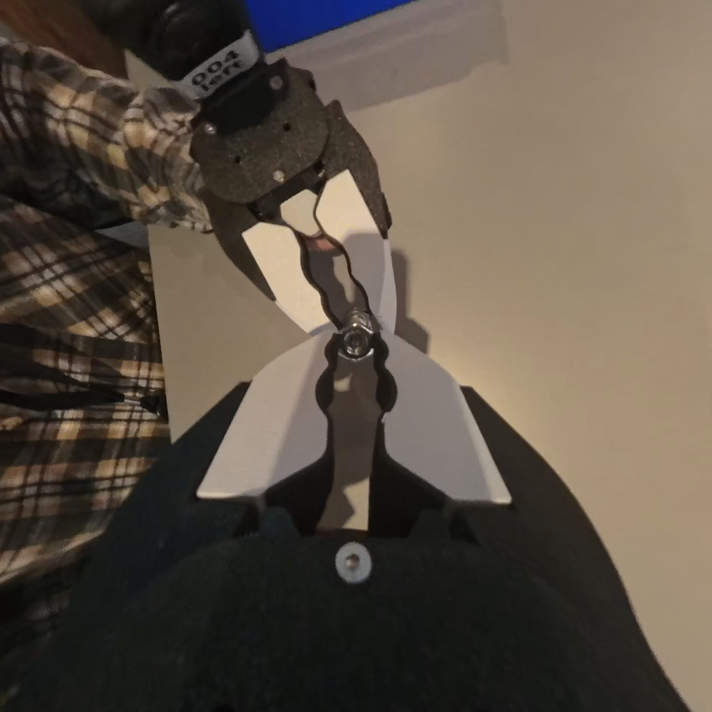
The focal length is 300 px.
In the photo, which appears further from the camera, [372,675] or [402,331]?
[402,331]

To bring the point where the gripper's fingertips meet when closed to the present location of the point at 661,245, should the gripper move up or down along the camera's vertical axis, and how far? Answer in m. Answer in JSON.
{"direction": "up", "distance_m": 0.080}

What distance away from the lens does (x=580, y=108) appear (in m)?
0.253

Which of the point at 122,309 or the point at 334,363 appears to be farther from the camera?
the point at 122,309

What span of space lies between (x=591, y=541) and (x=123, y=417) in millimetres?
397

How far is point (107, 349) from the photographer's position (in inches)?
11.98

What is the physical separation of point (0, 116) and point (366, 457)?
1.386 ft

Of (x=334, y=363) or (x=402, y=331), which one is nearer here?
(x=334, y=363)

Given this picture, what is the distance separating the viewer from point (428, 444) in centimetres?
7.5

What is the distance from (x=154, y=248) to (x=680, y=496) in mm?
534

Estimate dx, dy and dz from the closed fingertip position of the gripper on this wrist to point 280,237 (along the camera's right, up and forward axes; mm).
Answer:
(-41, 56, 20)

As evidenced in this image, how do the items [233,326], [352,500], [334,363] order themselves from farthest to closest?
[233,326], [352,500], [334,363]

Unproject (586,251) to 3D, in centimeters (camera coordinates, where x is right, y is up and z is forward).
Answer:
(19.3, 8.7, 25.0)

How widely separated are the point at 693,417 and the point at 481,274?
19.7cm

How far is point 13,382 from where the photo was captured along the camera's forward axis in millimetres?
250

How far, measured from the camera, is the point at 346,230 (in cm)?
16.1

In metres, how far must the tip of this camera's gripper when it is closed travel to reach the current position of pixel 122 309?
0.315

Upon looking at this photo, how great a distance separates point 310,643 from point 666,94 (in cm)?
41.1

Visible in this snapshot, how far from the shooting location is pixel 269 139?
152 millimetres

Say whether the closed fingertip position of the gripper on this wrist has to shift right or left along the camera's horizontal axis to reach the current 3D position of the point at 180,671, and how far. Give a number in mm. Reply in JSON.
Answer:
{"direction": "left", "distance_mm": 23}

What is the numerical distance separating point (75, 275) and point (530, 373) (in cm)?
43.4

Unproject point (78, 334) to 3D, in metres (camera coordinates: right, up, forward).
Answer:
(-0.266, 0.021, 0.286)

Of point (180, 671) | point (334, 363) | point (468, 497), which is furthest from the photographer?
point (334, 363)

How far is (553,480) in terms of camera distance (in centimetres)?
6.7

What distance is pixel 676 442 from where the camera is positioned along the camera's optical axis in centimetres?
23.5

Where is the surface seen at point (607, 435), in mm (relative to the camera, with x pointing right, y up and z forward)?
(205, -65, 244)

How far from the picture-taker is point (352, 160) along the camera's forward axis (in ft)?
0.508
